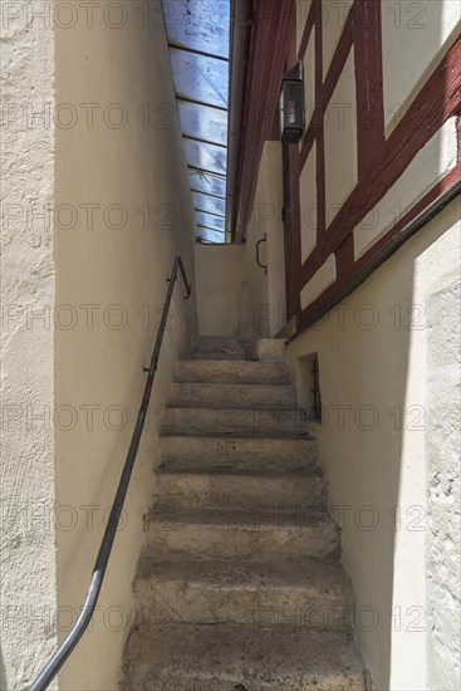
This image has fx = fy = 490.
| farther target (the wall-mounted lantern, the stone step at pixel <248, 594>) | The wall-mounted lantern |
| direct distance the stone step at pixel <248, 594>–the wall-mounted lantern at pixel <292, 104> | 2.65 m |
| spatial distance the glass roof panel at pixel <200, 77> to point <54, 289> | 3.77 m |
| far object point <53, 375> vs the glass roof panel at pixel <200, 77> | The glass roof panel at pixel <200, 77> |
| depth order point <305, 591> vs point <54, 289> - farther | Point <305, 591> |
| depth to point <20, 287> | 1.54 m |
